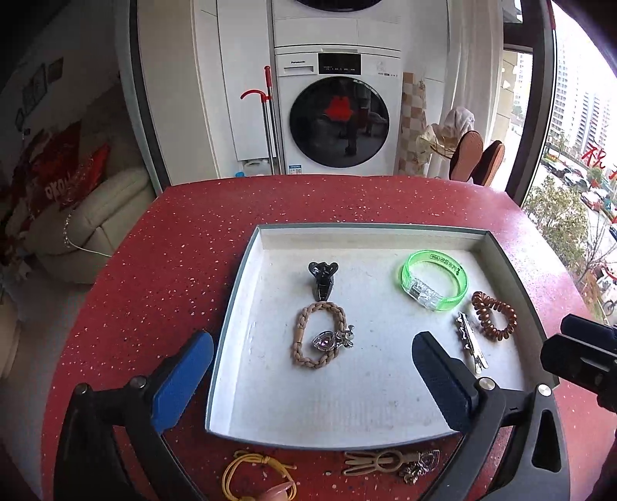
* **depth reading for pixel (320, 271) (centimeters):** 22.1
* **dist pixel (318, 301) to pixel (157, 357) (centimeters):** 17.1
* **nearest pick (pixel (379, 73), pixel (157, 357)):** pixel (157, 357)
* **line length pixel (320, 271) to pixel (300, 397) (centimeters):** 11.3
* **pixel (318, 301) camera depth (centimeters):** 22.2
* **sensor-to-pixel (419, 362) distance (centimeters):** 9.6
* **3D distance between pixel (419, 362) and pixel (379, 73) (centimeters):** 121.9
* **pixel (300, 397) camera distance (centimeters):** 16.1
